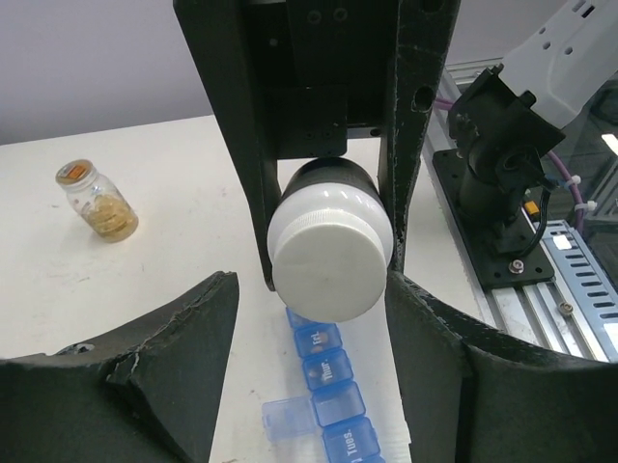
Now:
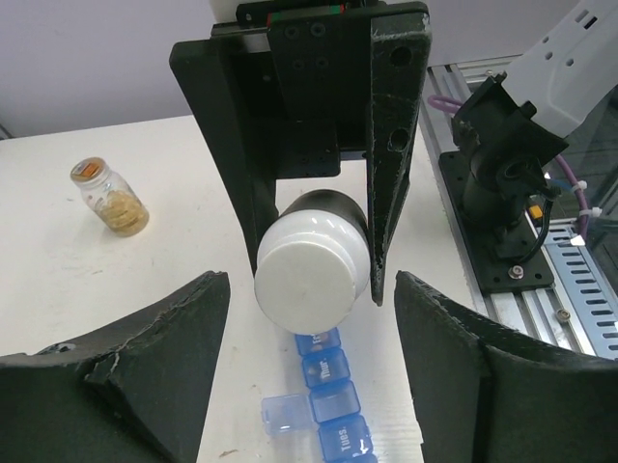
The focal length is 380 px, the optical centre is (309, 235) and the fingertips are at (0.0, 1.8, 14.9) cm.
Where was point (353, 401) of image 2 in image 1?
[358, 403]
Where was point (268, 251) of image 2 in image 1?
[285, 234]
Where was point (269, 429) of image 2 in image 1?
[271, 435]
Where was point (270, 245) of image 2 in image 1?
[285, 227]
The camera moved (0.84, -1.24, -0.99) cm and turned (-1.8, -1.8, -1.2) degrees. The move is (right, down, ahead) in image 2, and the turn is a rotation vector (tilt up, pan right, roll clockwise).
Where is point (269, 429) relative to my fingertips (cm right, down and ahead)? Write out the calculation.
Match in image 1: (271, 435)
Lens distortion: small, but the parallax is too slight for a reliable depth
Estimated depth ≈ 29.1 cm
Right of the camera ≈ -3.1 cm
Down from the camera ≈ 15.1 cm
Offset = (right, down, depth) - fingertips = (-3.1, 15.1, 29.1) - (0.0, 1.8, 14.9) = (-3.1, 13.3, 14.2) cm
If I closed now, would that point be between the fingertips? no
